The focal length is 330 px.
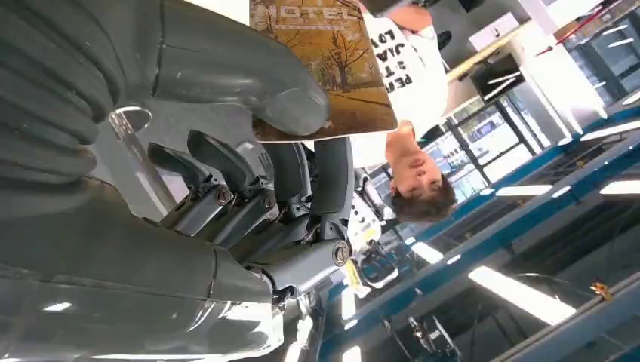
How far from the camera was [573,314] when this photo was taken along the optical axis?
2117 mm

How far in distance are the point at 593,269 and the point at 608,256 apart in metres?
0.20

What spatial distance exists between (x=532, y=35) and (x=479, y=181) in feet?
11.48

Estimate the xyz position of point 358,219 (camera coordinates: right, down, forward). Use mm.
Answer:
(241, 230, 2055)

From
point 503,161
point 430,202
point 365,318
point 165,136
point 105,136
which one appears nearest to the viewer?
point 430,202

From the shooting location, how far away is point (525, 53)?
2.76 meters

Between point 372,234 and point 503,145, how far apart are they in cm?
467.1

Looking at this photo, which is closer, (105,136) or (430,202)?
(430,202)

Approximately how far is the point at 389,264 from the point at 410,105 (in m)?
1.33

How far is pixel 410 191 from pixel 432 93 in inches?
13.63

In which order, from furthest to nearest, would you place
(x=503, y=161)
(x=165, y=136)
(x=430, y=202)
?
(x=503, y=161) → (x=165, y=136) → (x=430, y=202)

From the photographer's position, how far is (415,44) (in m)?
1.06

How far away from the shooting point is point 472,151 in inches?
223.59

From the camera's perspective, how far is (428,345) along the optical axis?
6.636 ft

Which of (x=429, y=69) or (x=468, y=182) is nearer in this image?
(x=429, y=69)

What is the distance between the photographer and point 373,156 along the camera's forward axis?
1.12 meters

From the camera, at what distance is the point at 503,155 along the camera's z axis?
18.552ft

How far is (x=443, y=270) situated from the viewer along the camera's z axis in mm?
4079

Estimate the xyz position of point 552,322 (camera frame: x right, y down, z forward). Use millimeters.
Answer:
(1574, 947, 2194)

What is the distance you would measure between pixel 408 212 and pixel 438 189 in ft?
0.38

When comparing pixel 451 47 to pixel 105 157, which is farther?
pixel 451 47

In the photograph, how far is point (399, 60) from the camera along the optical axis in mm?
1037

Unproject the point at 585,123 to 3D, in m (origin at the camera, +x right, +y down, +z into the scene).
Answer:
(4.461, -1.012, 5.439)
